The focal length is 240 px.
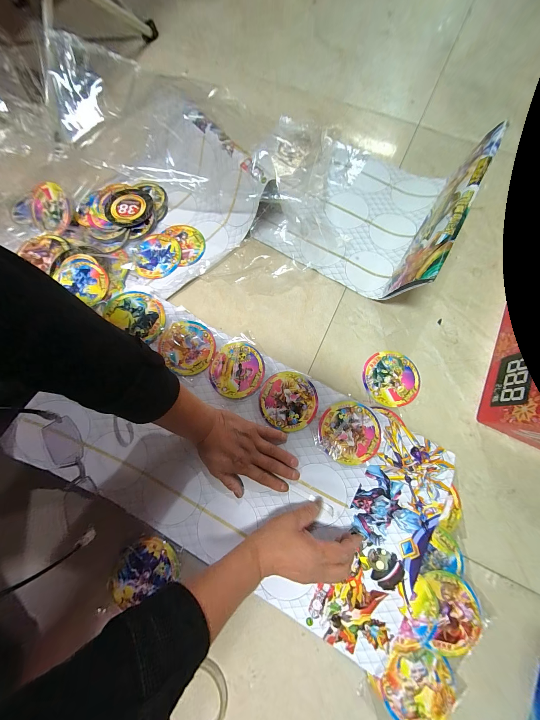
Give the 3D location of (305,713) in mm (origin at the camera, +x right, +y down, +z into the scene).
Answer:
(46, 465, 316)

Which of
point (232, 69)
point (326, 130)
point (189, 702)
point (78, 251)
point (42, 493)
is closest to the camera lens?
point (189, 702)

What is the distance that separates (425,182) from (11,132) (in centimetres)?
88.9

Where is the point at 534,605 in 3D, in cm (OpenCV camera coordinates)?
(37.6, 34.8, 34.2)

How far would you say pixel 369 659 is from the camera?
0.32 m

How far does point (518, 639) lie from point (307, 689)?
0.30 meters

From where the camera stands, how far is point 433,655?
0.33 m

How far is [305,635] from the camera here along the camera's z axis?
1.097ft

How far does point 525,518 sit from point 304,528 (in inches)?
13.62

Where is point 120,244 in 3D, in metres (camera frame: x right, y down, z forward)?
(-0.299, -0.230, 0.480)

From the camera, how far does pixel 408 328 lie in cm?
44.1

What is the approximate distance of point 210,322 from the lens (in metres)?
0.45

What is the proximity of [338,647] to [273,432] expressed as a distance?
295mm

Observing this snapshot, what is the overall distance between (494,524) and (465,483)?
0.212ft

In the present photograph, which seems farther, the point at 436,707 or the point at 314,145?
the point at 314,145

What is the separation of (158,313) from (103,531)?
0.35 m

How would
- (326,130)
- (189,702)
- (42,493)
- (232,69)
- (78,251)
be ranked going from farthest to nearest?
(232,69), (326,130), (78,251), (42,493), (189,702)

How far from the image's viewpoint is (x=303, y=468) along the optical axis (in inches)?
15.11

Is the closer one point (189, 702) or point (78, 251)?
point (189, 702)

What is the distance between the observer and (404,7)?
666 mm

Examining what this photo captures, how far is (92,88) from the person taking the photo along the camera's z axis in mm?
537

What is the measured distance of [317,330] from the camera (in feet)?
1.45

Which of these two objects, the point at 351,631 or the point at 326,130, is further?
the point at 326,130
